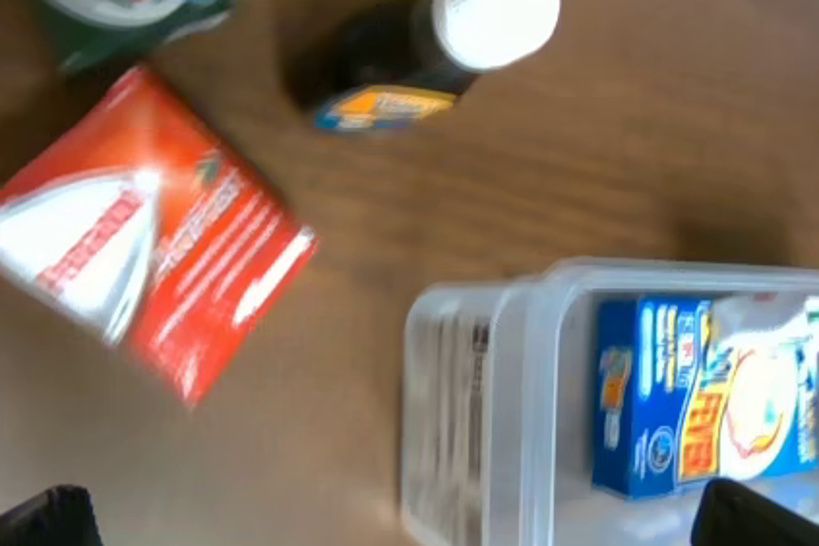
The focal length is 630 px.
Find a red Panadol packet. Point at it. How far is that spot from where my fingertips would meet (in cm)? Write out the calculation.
Where the fingertips would meet: at (375, 514), depth ~ 9.5 cm
Red Panadol packet: at (136, 229), depth ~ 19.2 cm
Forward = object depth - fingertip depth = 19.2 - 9.5 = 9.7 cm
Right of the fingertips ~ -7.4 cm
Down from the fingertips ~ -5.3 cm
Total distance = sqrt(forward**2 + right**2 + down**2) = sqrt(9.7**2 + (-7.4)**2 + (-5.3)**2) = 13.3 cm
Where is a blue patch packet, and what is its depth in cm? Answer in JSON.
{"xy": [705, 417], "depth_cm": 33.4}
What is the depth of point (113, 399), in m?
0.22
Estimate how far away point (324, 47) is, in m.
0.26
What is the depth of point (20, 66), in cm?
20.7
